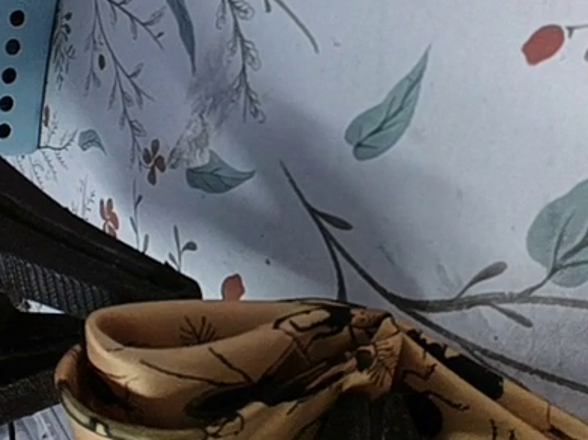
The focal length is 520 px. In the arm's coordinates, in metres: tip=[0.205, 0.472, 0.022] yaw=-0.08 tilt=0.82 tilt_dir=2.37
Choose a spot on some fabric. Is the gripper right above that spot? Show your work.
Fabric: pixel (199, 401)
Spot straight below the gripper: (371, 413)
Offset right in the picture ≈ -0.008 m
Offset up in the picture ≈ 0.011 m
Picture right, in the arm's axes = (cos(yaw), sin(yaw)) = (cos(-0.08), sin(-0.08)) = (0.997, -0.080)
Picture up, in the arm's axes = (-sin(yaw), cos(yaw)) = (0.080, 0.997)
Move = offset right × picture right + offset up × picture up = -0.008 × (0.997, -0.080) + 0.011 × (0.080, 0.997) = (-0.007, 0.012) m
Target = tip + move = (0.205, 0.472) + (-0.007, 0.012) = (0.198, 0.484) m
Length of the move = √((-0.007)² + 0.012²) = 0.014 m
Lined up (within 0.02 m)? 0.014 < 0.02, so yes
